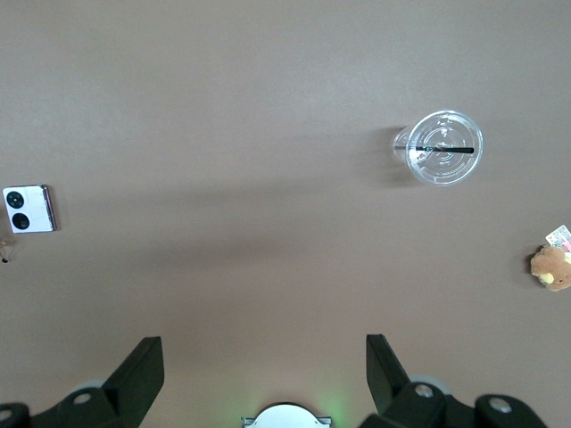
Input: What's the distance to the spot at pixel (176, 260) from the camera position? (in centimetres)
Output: I'd estimate 64.3 centimetres.
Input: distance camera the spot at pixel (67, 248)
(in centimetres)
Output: Looks like 64.7 centimetres.
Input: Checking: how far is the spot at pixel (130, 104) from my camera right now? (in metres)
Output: It's about 0.581 metres away.
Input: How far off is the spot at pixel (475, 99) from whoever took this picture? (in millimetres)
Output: Close to 554 millimetres.
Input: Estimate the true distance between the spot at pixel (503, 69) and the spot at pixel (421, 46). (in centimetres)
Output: I get 13.6 centimetres.
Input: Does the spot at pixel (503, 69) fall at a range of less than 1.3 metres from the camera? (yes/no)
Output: Yes.
